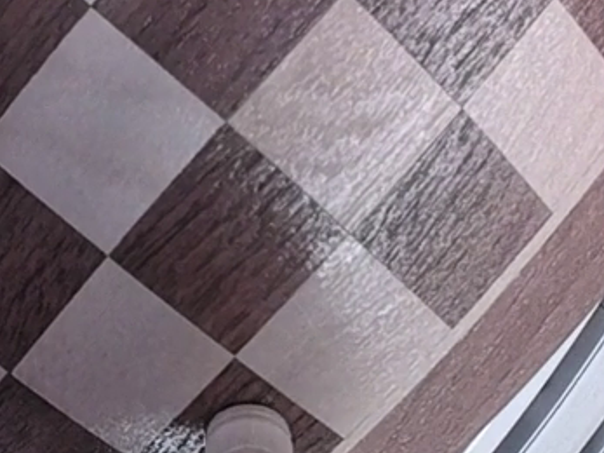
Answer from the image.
The cream pawn at pixel (249, 450) lies at roughly 10 cm from the camera.
The estimated depth of point (310, 107) from the camera is 10 cm.
Seen from the camera, the board at pixel (86, 129) lies at a depth of 10 cm.
